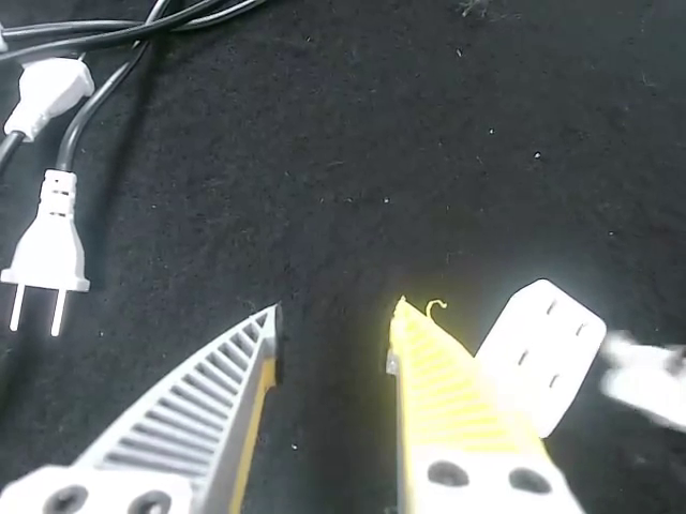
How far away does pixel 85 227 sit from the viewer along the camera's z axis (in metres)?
0.174

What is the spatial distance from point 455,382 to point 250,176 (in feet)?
0.410

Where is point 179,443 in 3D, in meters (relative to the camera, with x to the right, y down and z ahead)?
(-0.024, 0.032, 0.079)

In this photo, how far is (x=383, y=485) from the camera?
0.513 ft

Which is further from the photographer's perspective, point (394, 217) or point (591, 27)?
point (591, 27)

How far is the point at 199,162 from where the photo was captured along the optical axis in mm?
191

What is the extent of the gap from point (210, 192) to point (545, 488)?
0.149m

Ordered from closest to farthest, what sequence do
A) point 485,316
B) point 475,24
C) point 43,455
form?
point 43,455, point 485,316, point 475,24

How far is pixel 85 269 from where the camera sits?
0.169 m

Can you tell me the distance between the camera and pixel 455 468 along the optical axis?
0.076m

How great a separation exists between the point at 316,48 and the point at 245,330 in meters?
0.158

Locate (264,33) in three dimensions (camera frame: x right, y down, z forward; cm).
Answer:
(-3.0, -9.8, 22.2)

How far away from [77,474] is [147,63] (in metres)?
0.180

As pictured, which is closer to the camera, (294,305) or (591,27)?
(294,305)

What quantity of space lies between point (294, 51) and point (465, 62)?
3.20 inches

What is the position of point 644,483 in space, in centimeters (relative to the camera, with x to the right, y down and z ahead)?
(10.8, 8.0, 16.6)

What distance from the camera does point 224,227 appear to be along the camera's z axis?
182mm

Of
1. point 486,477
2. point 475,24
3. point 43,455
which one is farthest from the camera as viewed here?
point 475,24

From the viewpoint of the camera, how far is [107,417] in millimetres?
152

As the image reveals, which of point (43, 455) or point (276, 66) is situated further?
point (276, 66)

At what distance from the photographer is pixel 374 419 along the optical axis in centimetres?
16.3

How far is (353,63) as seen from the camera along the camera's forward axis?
0.222 m

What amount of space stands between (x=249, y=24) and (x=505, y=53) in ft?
0.403
